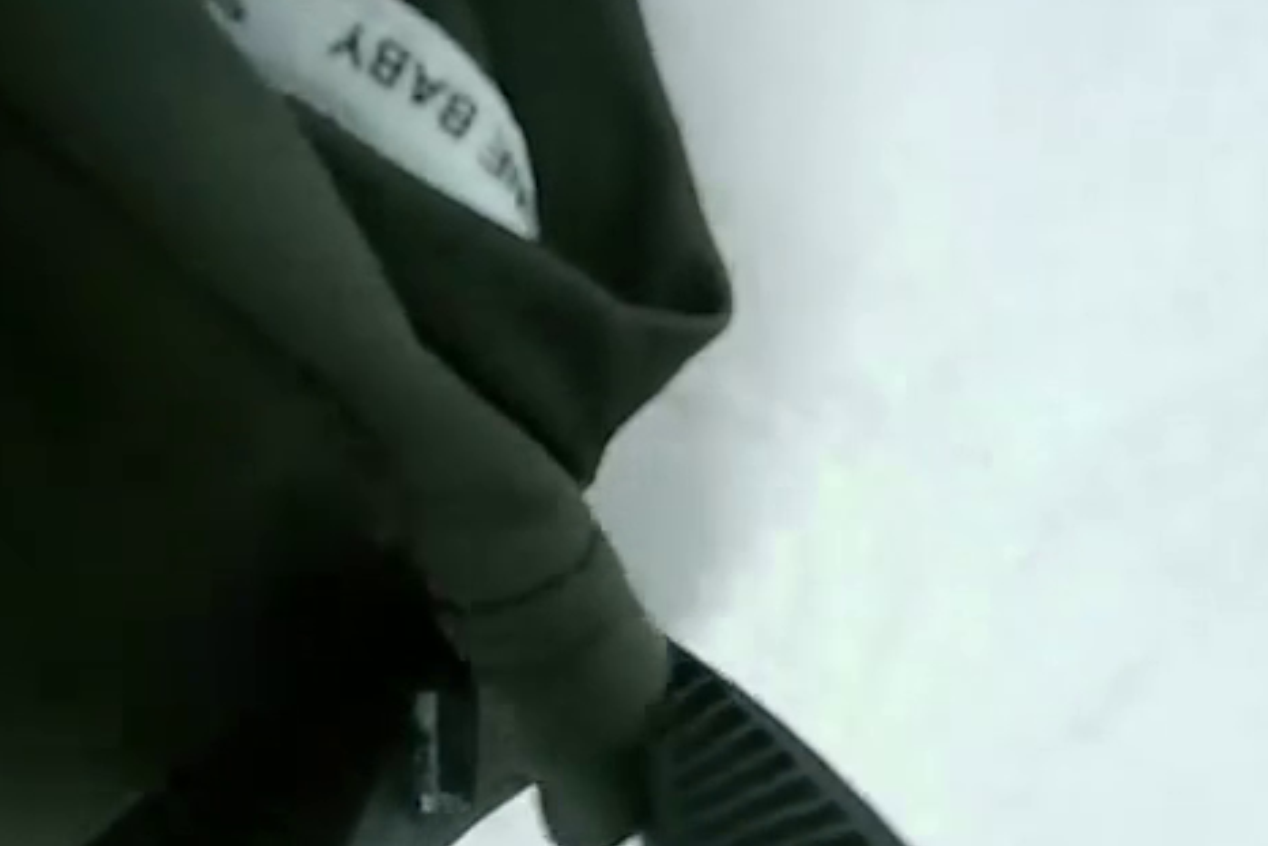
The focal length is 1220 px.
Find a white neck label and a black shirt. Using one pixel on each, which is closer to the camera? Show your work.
White neck label: pixel (376, 80), depth ≈ 9.0 cm
Black shirt: pixel (53, 431), depth ≈ 11.2 cm
Comparison: 9.0 < 11.2
Closer to the camera: white neck label
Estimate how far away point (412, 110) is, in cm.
9.1
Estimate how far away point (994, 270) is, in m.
0.099
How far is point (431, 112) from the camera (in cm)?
9.2
